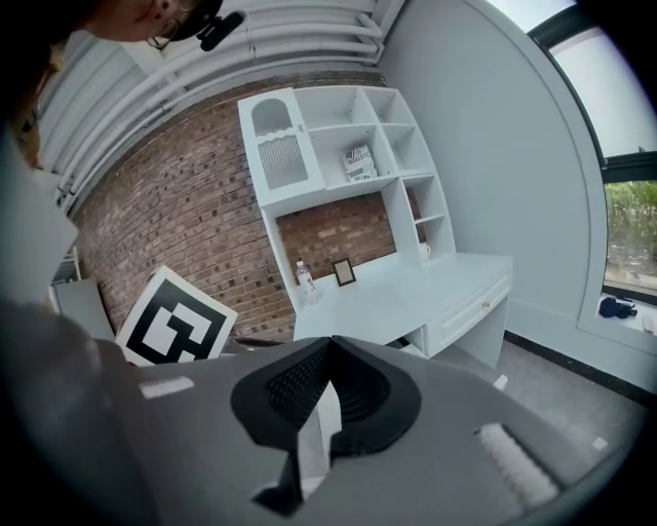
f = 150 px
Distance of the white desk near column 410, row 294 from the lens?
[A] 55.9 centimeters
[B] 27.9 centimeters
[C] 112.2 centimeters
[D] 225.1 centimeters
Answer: A
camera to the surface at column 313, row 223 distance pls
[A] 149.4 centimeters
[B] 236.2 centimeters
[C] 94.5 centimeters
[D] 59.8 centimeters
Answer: C
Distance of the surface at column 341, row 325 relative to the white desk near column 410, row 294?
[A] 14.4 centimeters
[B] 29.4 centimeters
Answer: B
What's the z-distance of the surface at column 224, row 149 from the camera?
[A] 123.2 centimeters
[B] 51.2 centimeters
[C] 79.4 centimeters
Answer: C
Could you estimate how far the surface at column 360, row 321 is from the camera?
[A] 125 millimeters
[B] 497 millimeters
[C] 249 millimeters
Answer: B
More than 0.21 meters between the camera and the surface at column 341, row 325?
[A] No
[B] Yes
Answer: B
